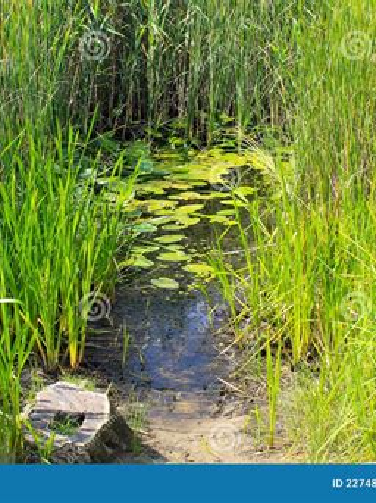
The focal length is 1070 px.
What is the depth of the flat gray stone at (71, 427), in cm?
301.6
